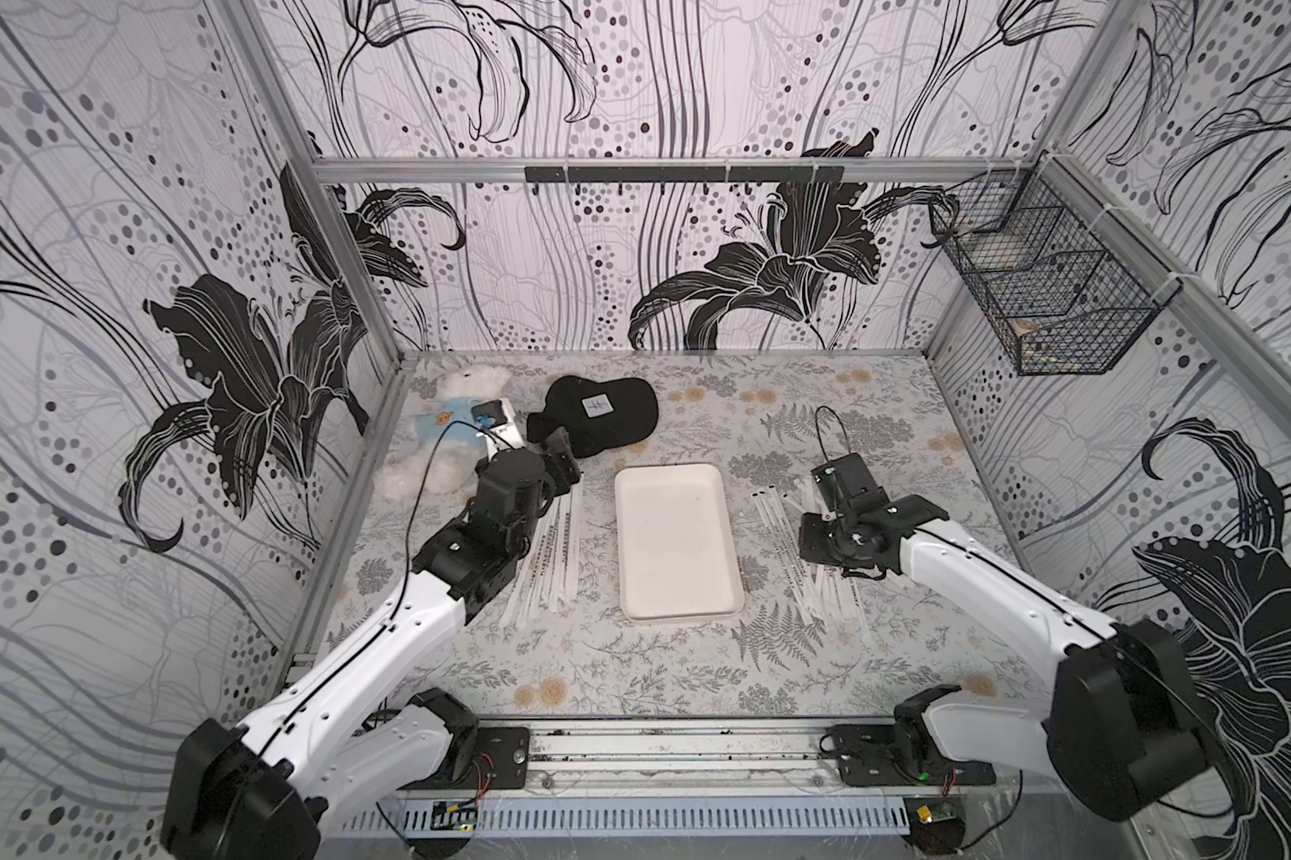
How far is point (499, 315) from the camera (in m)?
1.21
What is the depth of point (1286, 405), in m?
0.56
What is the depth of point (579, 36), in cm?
80.7
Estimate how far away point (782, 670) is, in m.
0.83
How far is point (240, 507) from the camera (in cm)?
81.5
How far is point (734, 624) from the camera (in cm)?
86.9
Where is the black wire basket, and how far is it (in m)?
(1049, 273), 0.906 m
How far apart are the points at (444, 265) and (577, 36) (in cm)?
48.5
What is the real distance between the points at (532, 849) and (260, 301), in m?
0.83
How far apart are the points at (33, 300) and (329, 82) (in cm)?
51.3
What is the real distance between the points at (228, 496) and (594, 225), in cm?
71.7
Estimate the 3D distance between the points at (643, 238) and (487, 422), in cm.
56.4
